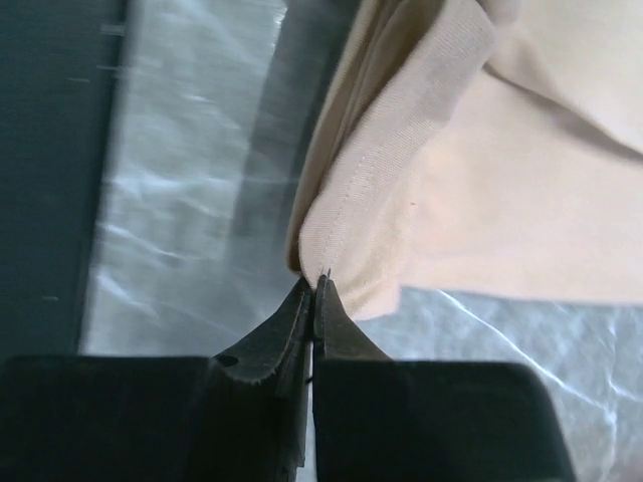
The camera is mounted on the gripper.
- By how much does the camera's distance to pixel (434,27) exceed its distance to pixel (97,410)? I need it in cm.
- Around 10 cm.
- am i right that pixel (188,280) is further from camera than pixel (475,201)
- No.
- How far off is pixel (512,78) from whoever took this picture? I need it in cm.
- Around 18 cm.
- Which lies at a shorter distance from the camera: pixel (227,146) or pixel (72,83)?
- Pixel (72,83).
- If I drew a straight line from pixel (434,27) to pixel (97,410), how long would it be? I need it in cm.
- Around 14 cm.
